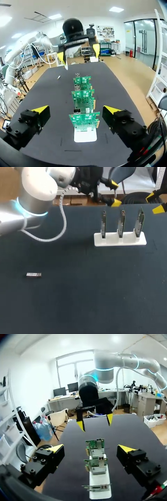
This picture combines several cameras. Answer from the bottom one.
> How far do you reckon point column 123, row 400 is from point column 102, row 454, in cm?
285.0 centimetres
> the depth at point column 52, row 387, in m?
2.903 metres
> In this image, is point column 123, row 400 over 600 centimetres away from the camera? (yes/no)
No
